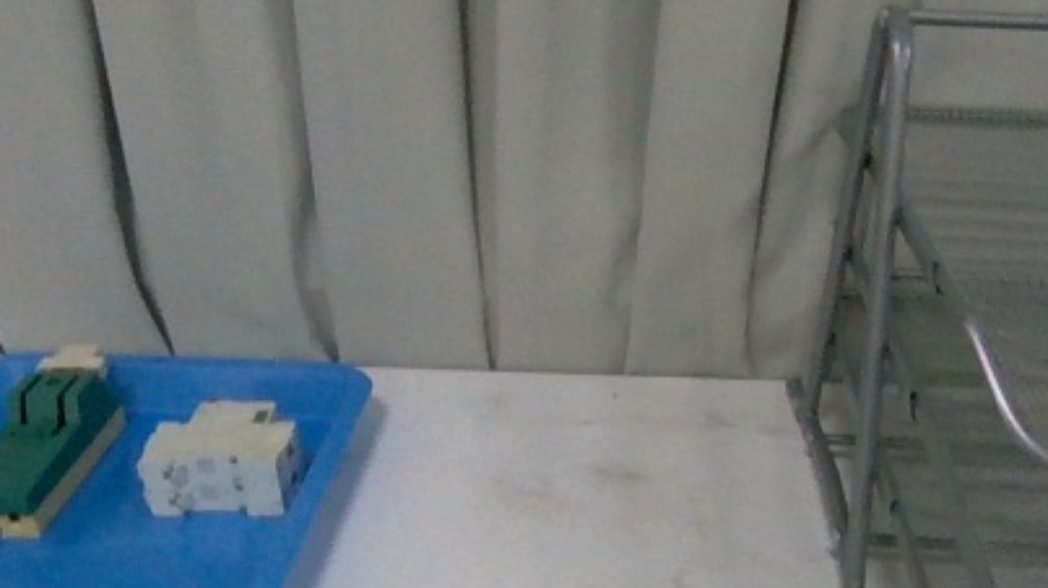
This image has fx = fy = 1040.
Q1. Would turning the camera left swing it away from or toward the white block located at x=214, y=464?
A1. toward

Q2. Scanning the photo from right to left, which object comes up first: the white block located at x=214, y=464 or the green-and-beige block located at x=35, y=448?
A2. the white block

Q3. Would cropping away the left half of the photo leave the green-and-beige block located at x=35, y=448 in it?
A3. no

